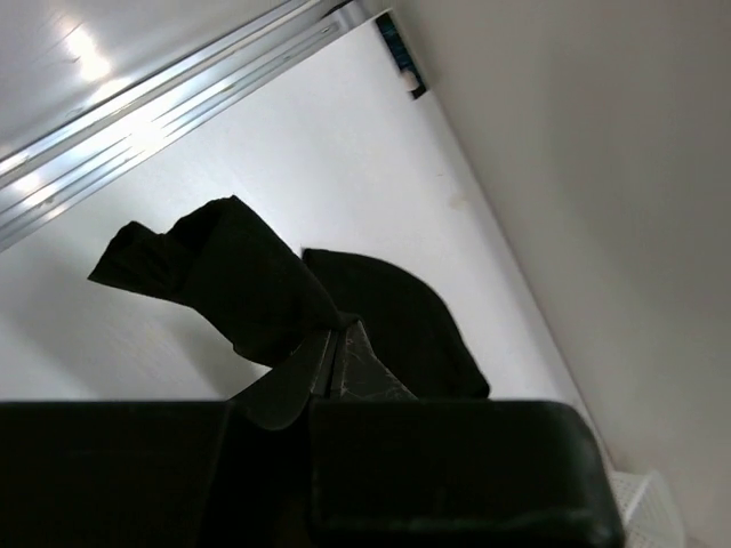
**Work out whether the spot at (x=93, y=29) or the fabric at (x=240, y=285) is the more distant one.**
spot at (x=93, y=29)

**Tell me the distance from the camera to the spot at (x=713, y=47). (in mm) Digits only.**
381

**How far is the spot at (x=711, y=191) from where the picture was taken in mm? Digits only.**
454

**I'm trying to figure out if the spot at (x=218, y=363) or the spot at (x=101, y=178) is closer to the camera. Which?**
spot at (x=101, y=178)

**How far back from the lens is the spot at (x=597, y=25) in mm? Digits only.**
431

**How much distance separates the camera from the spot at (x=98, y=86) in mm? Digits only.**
406

